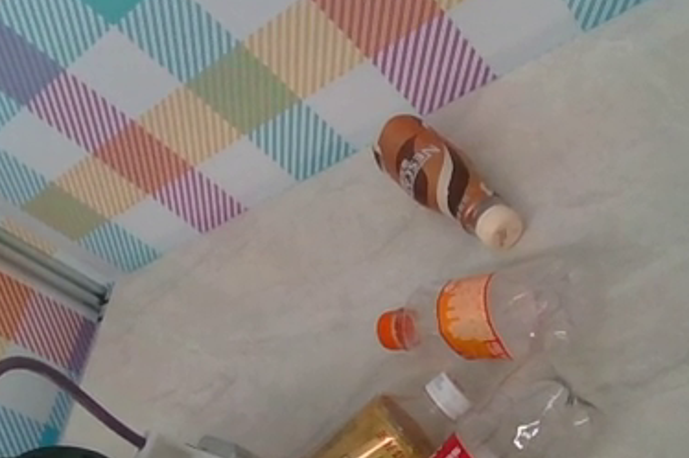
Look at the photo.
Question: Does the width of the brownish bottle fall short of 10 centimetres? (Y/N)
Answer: Y

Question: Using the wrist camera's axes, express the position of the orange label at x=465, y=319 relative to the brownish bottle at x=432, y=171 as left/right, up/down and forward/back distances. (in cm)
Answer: right by 0.7, down by 11.1 and back by 10.5

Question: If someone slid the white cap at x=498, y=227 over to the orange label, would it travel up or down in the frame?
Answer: down

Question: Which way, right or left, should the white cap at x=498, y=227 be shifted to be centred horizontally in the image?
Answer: left

